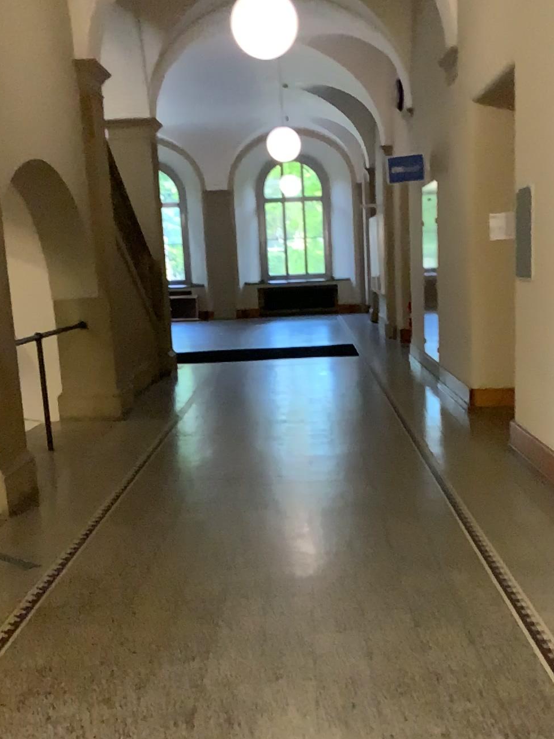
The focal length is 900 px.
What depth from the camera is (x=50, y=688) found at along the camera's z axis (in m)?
3.14

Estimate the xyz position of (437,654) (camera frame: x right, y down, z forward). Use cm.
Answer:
(58, 104, 324)

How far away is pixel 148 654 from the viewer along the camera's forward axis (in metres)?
3.38

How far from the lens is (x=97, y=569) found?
4.32 m

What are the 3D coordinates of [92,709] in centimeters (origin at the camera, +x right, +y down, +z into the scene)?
(-61, 113, 297)

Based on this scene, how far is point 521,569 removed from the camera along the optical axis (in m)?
4.02

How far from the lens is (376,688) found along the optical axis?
301 cm

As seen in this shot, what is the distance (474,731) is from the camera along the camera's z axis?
2.69 metres

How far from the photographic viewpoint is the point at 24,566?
442cm

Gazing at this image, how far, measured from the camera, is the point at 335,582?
4.02 metres

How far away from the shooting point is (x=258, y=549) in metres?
4.52

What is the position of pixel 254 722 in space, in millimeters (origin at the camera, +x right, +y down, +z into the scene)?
(-73, 1126, 2830)
